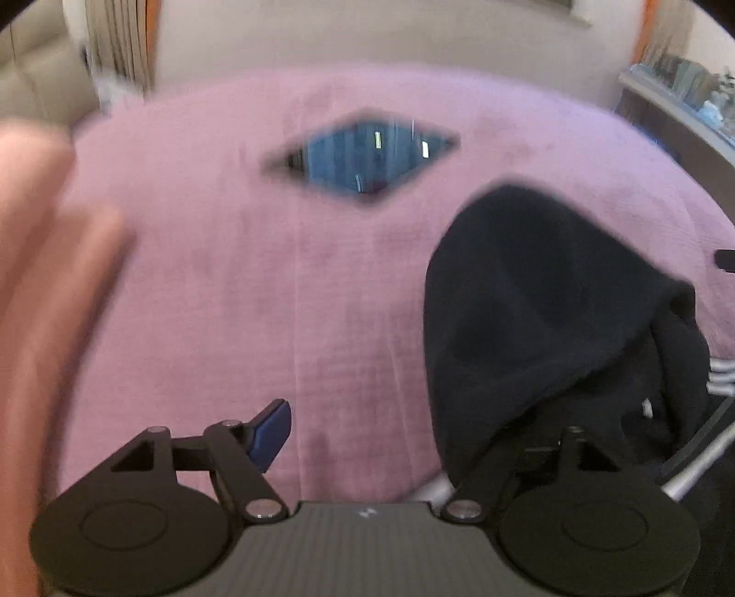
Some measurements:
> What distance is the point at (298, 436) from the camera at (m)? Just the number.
0.210
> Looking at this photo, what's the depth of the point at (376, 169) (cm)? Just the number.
40.5
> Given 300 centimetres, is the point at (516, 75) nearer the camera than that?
Yes.
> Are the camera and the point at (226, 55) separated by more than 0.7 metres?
Yes.
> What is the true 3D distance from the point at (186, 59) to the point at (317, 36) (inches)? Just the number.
26.0
